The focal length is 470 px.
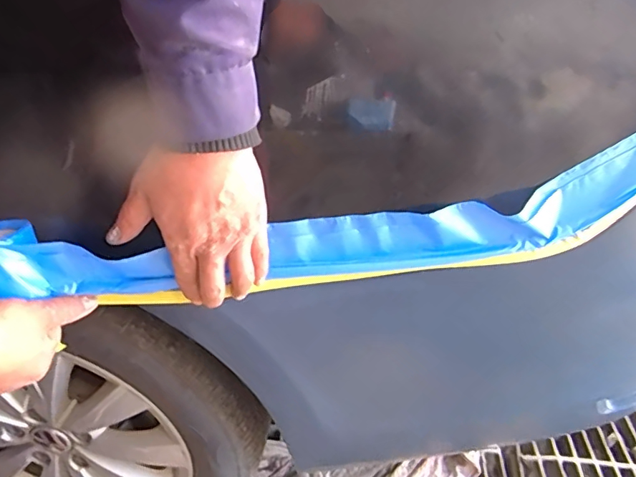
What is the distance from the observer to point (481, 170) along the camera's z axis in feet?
3.364

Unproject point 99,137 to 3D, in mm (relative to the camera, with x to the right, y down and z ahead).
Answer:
(-291, -134, 638)

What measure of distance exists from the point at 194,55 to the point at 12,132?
41.6 cm

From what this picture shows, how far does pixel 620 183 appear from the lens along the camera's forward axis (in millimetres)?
460

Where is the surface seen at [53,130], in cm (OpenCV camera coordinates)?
(-34.5, -14.0, 62.5)

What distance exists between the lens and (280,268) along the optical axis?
1.575 ft

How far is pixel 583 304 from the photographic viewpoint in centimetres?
54.2

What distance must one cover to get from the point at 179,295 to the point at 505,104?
0.743 meters

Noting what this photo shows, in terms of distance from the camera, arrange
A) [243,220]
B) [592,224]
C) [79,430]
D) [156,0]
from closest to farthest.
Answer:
[156,0] → [243,220] → [592,224] → [79,430]

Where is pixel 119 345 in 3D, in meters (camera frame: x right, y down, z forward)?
(-0.237, 0.128, 0.569)

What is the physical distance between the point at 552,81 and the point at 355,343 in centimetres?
61.3

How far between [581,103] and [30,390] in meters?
0.975

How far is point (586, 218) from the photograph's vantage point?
1.561ft

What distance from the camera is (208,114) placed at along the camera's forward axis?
0.343m

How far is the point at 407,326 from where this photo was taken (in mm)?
535

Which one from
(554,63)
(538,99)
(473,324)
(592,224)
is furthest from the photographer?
(538,99)

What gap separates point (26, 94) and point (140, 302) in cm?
33.5

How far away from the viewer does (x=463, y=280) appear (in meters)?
0.511

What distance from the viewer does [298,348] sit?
526 millimetres

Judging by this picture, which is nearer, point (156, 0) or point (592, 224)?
point (156, 0)

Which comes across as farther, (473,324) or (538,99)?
(538,99)

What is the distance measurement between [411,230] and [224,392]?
344mm

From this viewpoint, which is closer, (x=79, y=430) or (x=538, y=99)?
(x=79, y=430)
